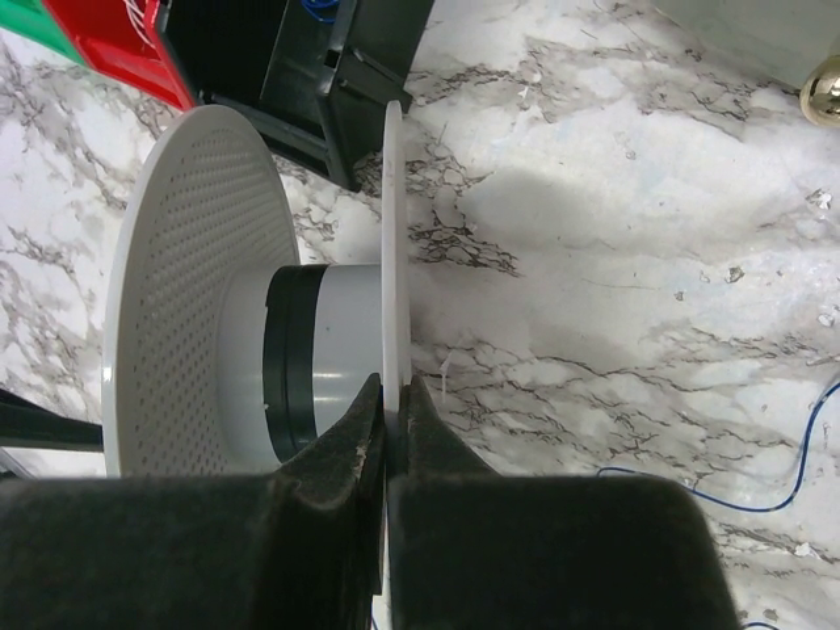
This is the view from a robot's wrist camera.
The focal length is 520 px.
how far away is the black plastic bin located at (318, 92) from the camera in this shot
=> 0.235 m
